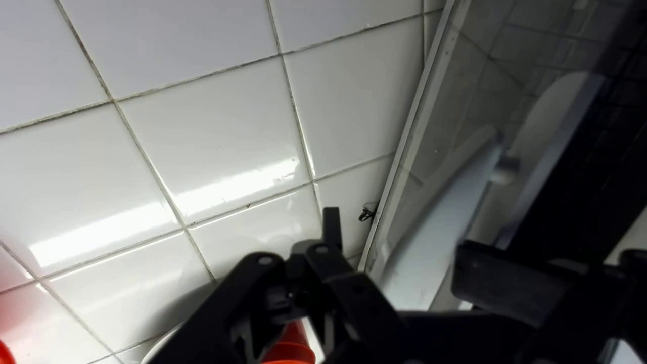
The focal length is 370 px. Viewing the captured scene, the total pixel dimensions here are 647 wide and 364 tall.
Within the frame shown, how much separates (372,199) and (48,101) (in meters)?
0.261

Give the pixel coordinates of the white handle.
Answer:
(429, 252)

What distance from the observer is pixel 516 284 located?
0.321 feet

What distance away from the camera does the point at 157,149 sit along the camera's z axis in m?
0.261

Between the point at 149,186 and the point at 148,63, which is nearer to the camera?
the point at 148,63

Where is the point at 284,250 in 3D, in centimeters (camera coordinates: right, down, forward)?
(-4.0, 6.4, 35.8)

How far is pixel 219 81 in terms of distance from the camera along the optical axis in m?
0.250

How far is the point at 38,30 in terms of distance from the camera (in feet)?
0.664

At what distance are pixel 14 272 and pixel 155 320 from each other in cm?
12.0

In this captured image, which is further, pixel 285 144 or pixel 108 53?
pixel 285 144

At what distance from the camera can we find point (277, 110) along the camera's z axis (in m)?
0.277

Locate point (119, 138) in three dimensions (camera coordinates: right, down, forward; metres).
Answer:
(-0.138, -0.031, 0.248)

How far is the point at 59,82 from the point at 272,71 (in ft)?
0.420

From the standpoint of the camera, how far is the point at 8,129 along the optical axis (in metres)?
0.223

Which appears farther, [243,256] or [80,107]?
[243,256]

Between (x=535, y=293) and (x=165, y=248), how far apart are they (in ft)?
0.937

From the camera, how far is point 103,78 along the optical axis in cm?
22.6

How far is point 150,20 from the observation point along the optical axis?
0.716ft
